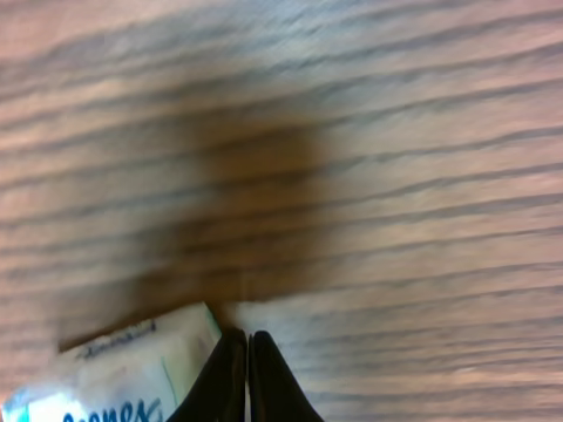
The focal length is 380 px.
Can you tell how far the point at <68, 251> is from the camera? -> Roughly 4.0 inches.
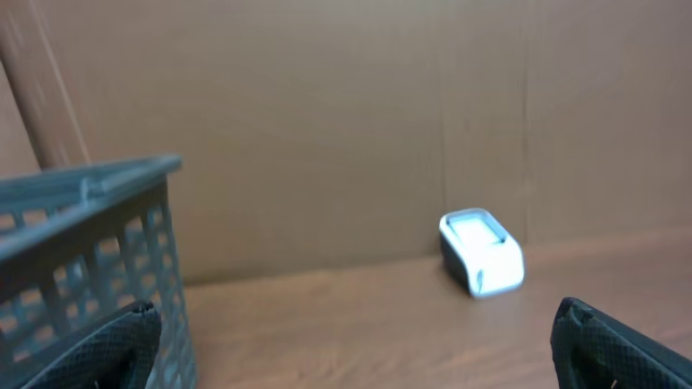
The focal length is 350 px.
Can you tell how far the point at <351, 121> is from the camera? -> Roughly 23.8 inches.
